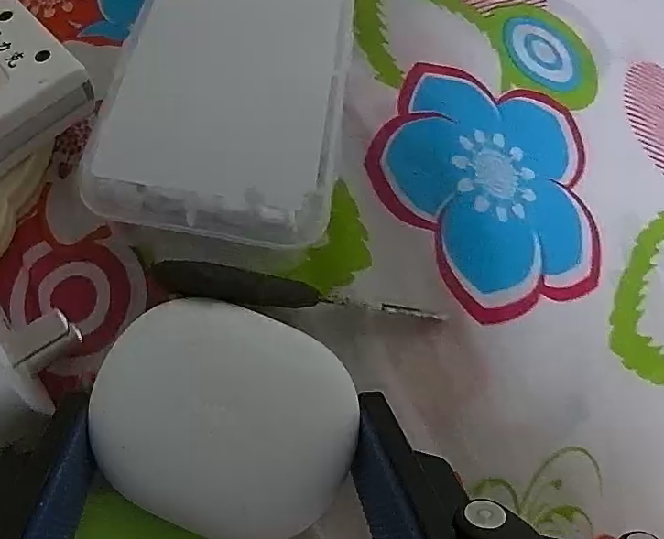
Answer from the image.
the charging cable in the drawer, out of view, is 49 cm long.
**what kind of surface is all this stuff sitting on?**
it's on a white surface or cloth with a colorful flower and leaf print.

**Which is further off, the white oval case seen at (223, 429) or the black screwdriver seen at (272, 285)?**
The black screwdriver.

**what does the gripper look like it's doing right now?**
it seems to be gripping a smooth white rounded object, maybe to pick it up or put it down.

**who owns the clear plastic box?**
can't tell who owns it from a photo.

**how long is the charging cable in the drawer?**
49 cm

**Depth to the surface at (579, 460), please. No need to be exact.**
14 cm.

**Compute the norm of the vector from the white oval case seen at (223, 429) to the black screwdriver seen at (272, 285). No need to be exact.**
4 cm.

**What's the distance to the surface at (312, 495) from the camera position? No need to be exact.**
10 cm.

